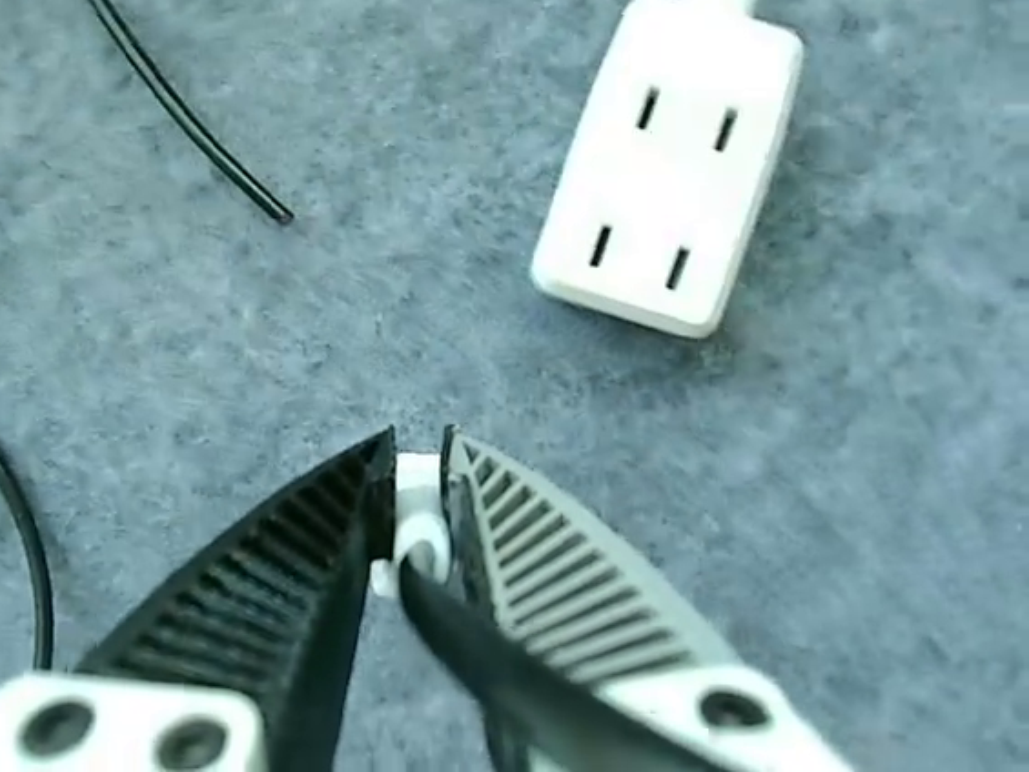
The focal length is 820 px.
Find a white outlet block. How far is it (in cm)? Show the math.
Pixel: (665, 162)
Opposite edges: (583, 116), (769, 178)
Apparent size = √((769 - 583)² + (178 - 116)²) = 196 px
Real size ≈ 2.9 cm
Distance = focal length × real size / apparent size = 820 × 2.9 / 196 = 12.1 cm
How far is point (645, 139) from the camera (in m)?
0.12
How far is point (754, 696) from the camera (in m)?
0.07
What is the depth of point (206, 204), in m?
0.16
